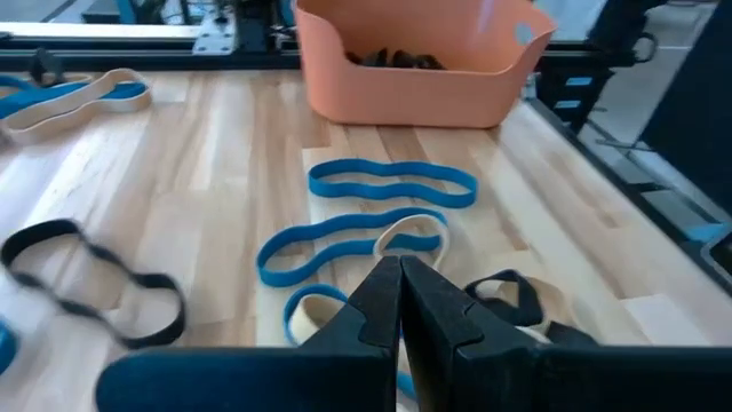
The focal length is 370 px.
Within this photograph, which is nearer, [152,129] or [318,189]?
[318,189]

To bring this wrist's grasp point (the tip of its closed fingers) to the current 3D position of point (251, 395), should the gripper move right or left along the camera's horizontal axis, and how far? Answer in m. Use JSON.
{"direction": "left", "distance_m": 0.022}

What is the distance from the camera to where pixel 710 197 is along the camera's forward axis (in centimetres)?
164.3

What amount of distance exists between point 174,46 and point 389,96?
1.138ft

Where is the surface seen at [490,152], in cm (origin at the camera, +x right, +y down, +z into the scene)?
(13.5, -6.3, 41.2)

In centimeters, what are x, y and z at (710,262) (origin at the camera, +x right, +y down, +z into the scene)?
(27.7, 4.3, 29.6)

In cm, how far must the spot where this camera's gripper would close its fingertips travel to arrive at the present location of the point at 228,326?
17.3

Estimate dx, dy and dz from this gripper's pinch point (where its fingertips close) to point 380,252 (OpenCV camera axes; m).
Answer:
(-0.001, 0.014, 0.171)

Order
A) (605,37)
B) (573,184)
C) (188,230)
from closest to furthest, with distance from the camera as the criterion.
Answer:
(188,230), (573,184), (605,37)

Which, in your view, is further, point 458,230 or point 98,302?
point 458,230

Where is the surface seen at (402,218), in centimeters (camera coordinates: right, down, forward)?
(2.9, 0.8, 31.8)

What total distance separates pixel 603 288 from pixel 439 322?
27.8 centimetres

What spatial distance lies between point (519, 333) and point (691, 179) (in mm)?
2249

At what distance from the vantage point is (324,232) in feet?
0.983

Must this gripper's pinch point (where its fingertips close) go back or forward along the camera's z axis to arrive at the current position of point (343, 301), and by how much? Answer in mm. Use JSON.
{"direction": "forward", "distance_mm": 137}

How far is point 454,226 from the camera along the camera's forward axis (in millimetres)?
322

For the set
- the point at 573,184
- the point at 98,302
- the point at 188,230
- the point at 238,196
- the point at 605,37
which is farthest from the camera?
the point at 605,37

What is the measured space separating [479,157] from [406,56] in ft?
0.657

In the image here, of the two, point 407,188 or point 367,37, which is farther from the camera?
point 367,37

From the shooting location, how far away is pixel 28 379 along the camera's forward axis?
206 millimetres

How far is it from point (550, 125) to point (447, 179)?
0.200m

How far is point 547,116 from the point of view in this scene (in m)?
0.487

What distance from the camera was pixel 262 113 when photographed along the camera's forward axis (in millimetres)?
437

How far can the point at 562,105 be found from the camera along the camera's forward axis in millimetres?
655

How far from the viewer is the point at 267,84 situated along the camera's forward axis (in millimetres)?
495

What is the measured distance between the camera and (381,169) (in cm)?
36.3

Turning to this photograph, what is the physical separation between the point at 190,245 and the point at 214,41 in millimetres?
375
